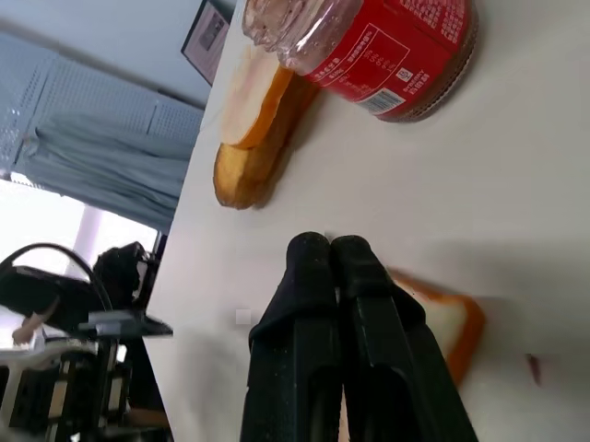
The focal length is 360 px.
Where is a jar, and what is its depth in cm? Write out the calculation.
Location: (392, 55)
Opposite edges: (279, 60), (469, 60)
Size in pixels = 469 - 279 = 190 px
Actual size ≈ 7.7 cm
Distance from the camera = focal length * actual size / size in pixels = 360 * 7.7 / 190 = 14.6 cm
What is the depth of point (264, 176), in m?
0.287
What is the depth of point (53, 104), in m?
1.346
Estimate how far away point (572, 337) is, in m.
0.089
